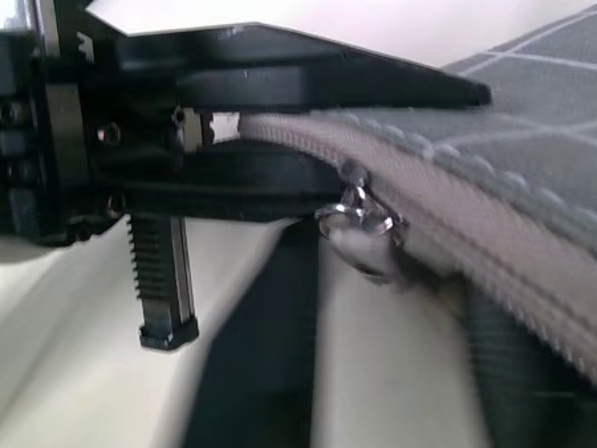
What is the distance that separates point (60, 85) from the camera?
10.0 centimetres

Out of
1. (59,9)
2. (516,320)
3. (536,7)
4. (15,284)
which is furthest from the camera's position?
(15,284)

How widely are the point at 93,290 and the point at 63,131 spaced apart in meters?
0.15

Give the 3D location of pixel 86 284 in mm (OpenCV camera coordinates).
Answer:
(-94, 27, 242)

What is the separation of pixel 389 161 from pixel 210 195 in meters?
0.04

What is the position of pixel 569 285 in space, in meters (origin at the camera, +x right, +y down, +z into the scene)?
(0.032, 0.007, 0.061)

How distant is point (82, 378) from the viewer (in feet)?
0.69

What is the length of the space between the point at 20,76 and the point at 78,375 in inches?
5.81

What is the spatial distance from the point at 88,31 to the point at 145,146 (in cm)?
2.6

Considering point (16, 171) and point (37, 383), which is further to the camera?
point (37, 383)

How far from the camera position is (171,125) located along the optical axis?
4.27 inches

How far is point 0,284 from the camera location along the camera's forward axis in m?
0.28

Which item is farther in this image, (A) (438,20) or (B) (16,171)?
(A) (438,20)

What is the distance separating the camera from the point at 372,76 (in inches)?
3.16

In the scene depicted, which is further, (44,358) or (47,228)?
(44,358)

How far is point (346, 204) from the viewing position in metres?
0.08

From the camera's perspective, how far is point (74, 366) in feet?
0.71

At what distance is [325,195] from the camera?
0.08 metres

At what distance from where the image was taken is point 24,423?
21.3 cm

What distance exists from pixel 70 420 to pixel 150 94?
0.15 metres

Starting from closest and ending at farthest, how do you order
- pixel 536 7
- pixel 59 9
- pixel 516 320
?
pixel 516 320 → pixel 59 9 → pixel 536 7

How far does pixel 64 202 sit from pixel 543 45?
0.11 metres

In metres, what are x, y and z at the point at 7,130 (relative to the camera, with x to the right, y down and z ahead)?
(-0.054, -0.017, 0.099)
